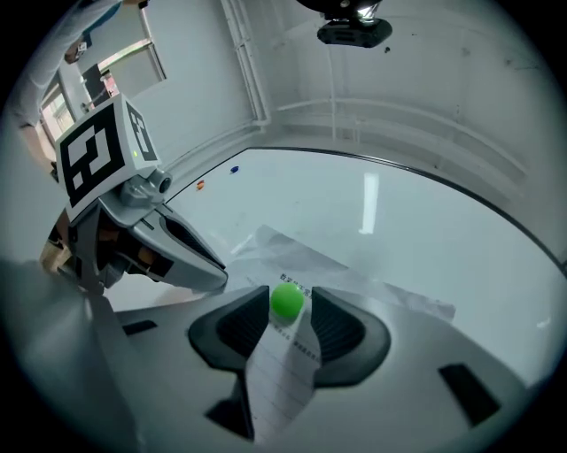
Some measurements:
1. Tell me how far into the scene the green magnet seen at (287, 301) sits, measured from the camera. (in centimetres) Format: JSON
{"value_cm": 10.1}
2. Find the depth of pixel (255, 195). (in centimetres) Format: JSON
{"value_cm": 25.5}
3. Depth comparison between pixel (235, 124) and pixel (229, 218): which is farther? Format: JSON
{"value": "pixel (235, 124)"}
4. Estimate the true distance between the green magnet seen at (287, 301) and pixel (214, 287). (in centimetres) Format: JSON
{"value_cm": 8.5}
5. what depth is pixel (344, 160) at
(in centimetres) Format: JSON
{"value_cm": 24.3}
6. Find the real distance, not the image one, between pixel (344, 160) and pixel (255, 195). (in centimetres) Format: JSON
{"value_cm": 19.2}
